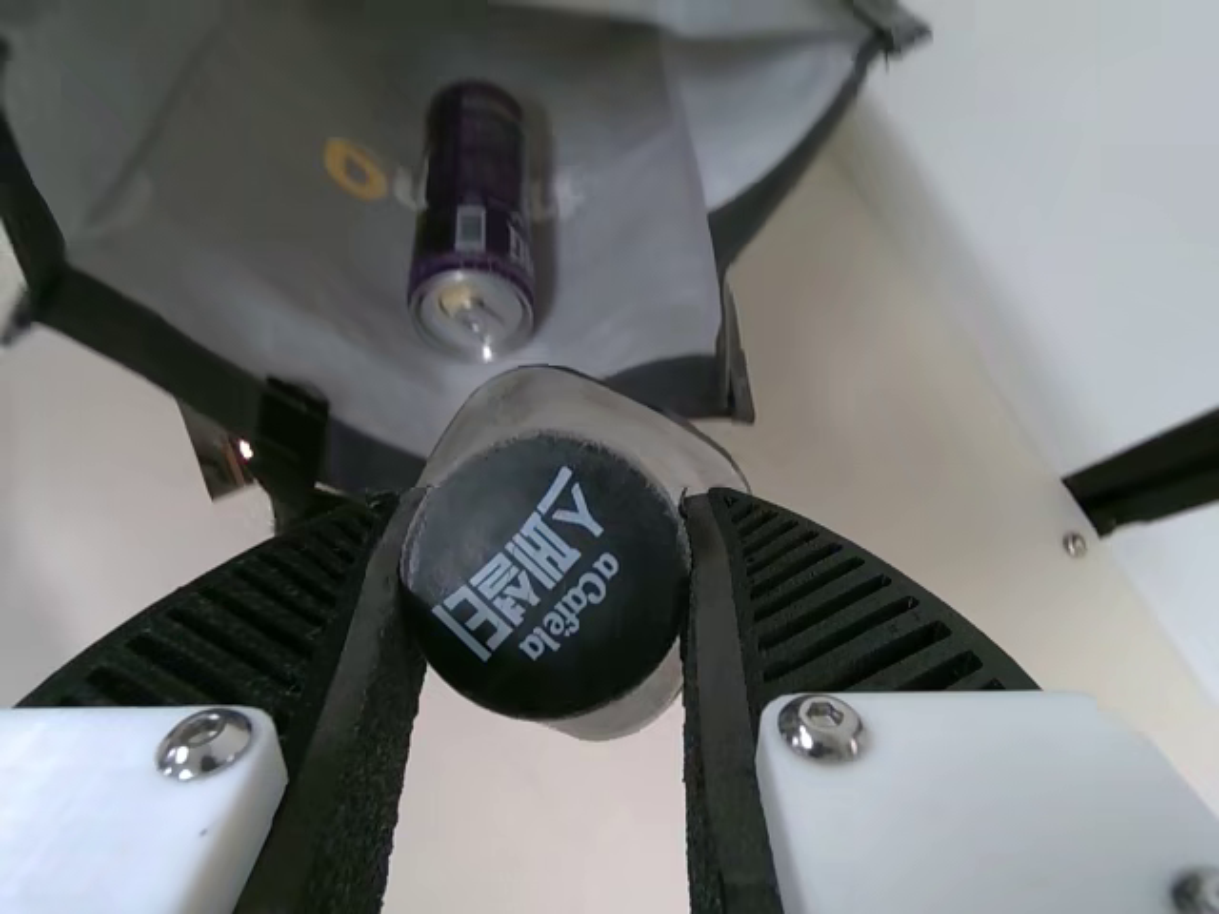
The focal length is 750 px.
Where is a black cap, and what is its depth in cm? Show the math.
Location: (543, 556)
Endpoints: (417, 639), (676, 515)
Apparent size = √((676 - 417)² + (639 - 515)²) = 287 px
Real size ≈ 3.7 cm
Distance from the camera = focal length · real size / apparent size = 750 · 3.7 / 287 = 9.7 cm
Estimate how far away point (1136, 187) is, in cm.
33.6
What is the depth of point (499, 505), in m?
0.096
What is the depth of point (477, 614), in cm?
9.6
